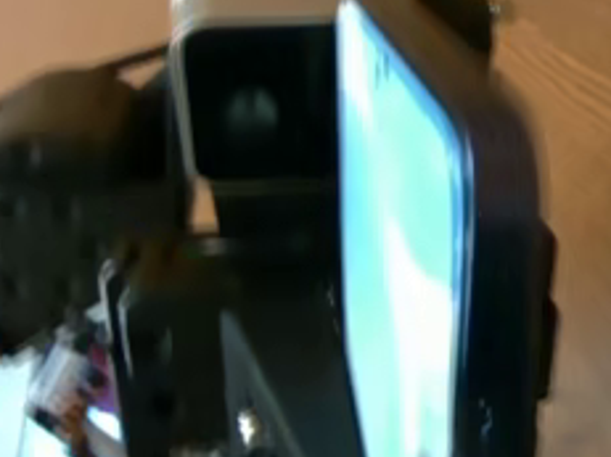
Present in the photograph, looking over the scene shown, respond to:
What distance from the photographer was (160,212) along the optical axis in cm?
24.3

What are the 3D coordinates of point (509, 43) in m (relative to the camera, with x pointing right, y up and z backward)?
(0.154, 0.139, -0.625)

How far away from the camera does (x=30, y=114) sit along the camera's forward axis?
0.822 ft

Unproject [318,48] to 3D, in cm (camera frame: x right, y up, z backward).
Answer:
(0.3, 3.2, -15.3)

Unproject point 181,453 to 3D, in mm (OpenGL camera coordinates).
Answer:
(-26, -49, -198)

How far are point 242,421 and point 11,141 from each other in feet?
0.367

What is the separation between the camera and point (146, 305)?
18.1cm

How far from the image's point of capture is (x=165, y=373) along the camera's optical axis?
18.8cm

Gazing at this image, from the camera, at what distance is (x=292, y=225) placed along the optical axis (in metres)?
0.183

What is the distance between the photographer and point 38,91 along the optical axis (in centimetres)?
27.1

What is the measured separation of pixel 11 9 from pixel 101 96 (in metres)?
0.615

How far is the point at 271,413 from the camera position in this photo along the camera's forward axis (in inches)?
6.09

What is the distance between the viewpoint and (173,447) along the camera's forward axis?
19.7 centimetres

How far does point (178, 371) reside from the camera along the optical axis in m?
0.187
